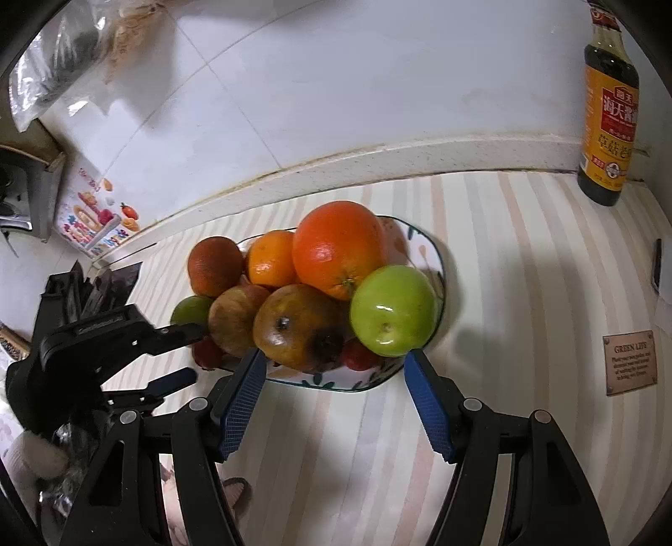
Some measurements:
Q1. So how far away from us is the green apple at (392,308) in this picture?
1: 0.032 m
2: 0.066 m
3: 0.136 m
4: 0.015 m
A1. 3

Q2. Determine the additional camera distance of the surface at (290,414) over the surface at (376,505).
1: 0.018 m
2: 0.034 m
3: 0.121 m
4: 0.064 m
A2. 4

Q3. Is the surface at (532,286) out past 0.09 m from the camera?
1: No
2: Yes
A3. 2

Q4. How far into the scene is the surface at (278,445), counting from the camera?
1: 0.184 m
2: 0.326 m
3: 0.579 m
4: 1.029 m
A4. 1

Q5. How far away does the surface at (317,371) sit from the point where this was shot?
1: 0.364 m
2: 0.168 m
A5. 2

